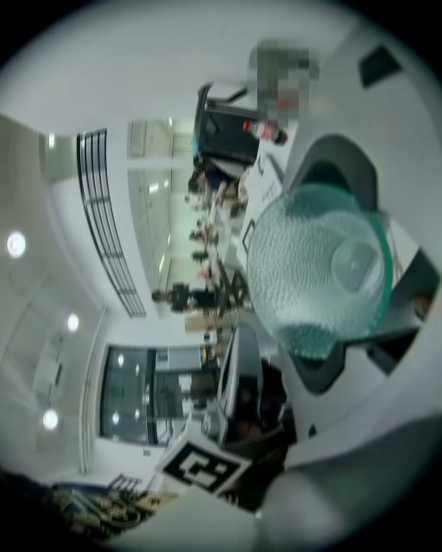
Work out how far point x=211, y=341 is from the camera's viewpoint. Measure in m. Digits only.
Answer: 2.9
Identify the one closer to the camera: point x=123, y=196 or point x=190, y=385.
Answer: point x=123, y=196
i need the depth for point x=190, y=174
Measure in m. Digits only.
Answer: 5.1
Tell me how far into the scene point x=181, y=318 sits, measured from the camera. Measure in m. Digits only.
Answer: 5.4
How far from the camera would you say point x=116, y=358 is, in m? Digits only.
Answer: 3.8
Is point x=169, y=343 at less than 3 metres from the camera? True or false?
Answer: False
